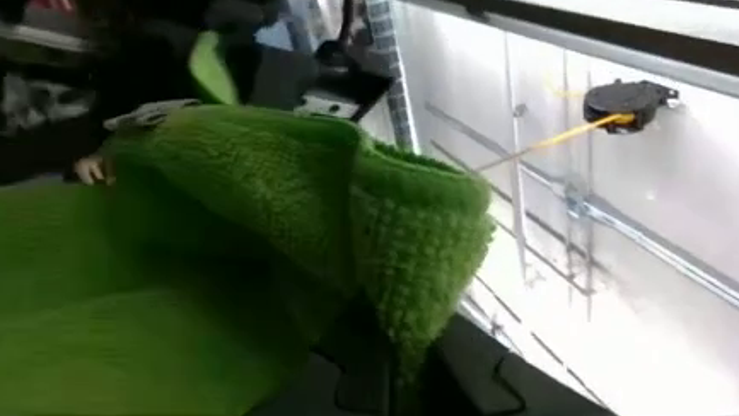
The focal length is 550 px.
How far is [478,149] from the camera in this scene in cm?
368.0

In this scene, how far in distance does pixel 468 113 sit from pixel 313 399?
3.686 metres

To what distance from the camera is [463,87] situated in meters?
3.586

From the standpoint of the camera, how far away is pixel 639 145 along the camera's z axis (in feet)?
8.211

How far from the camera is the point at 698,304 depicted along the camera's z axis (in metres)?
2.518

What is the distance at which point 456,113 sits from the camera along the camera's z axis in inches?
148.45

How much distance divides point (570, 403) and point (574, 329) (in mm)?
3675

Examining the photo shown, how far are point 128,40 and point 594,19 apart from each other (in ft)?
5.020

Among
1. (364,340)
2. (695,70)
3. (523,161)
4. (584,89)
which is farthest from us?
(523,161)

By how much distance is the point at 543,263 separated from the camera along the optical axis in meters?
3.501

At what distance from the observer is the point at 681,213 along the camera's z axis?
7.969 feet

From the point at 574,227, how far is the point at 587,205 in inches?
8.53

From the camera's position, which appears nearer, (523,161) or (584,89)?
(584,89)

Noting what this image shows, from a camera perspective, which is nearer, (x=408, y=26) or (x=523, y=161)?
(x=523, y=161)

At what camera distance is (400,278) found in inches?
3.43

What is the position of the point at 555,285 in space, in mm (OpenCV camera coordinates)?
(1138, 478, 3464)

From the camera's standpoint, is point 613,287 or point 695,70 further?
point 613,287

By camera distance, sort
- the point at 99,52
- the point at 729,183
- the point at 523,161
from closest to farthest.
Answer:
the point at 99,52 → the point at 729,183 → the point at 523,161

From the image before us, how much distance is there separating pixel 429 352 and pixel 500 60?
10.602 ft

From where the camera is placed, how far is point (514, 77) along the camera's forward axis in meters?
3.087

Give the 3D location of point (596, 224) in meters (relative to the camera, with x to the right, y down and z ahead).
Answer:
(1.182, 0.085, 2.956)

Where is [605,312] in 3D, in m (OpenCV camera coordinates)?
(1.306, 0.585, 3.146)
